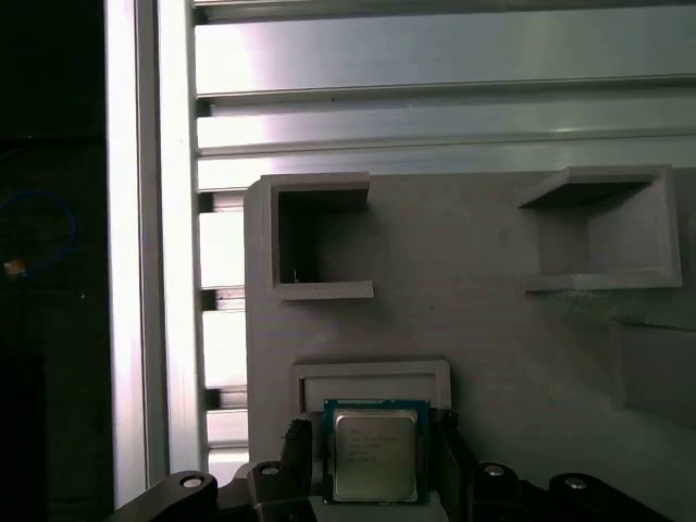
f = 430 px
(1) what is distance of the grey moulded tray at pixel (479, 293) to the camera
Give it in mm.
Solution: The grey moulded tray at pixel (479, 293) sits about 169 mm away.
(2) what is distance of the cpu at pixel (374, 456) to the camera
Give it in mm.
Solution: The cpu at pixel (374, 456) sits about 151 mm away.
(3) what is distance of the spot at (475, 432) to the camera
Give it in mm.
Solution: The spot at (475, 432) sits about 166 mm away.
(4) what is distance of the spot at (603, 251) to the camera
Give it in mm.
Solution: The spot at (603, 251) sits about 159 mm away.
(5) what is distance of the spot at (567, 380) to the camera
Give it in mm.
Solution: The spot at (567, 380) sits about 167 mm away.
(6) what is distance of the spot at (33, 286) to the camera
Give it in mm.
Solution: The spot at (33, 286) sits about 1036 mm away.
